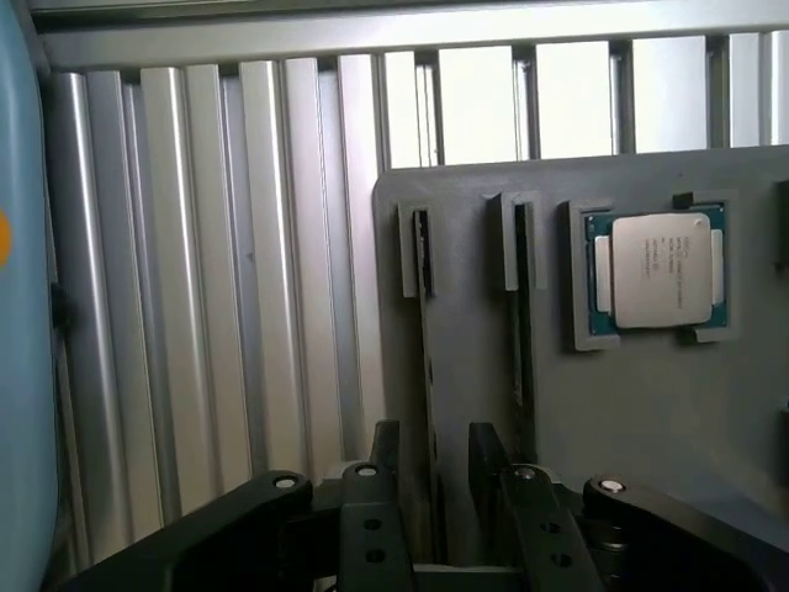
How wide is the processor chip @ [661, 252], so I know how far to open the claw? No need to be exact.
Somewhere near 4cm.
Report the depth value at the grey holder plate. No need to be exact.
Close to 20cm.
